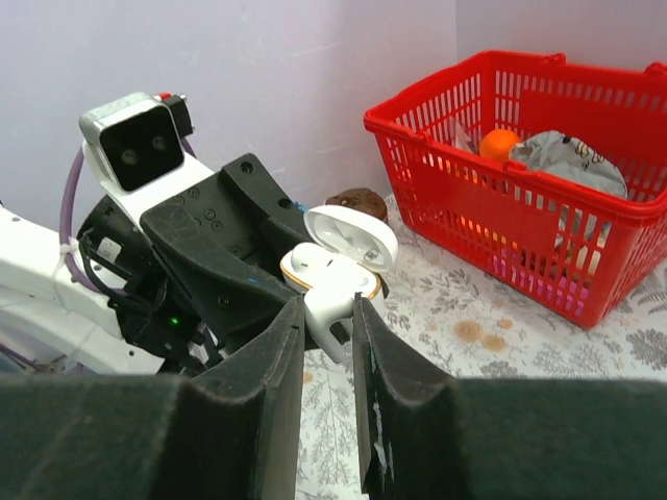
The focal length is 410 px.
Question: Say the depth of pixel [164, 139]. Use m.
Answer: 0.228 meters

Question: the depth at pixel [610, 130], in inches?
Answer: 25.5 inches

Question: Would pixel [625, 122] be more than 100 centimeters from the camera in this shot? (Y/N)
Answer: N

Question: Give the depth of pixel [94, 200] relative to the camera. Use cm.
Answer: 67.5 centimeters

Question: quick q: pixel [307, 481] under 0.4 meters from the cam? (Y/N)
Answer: N

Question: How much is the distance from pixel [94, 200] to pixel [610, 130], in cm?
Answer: 84.8 centimeters

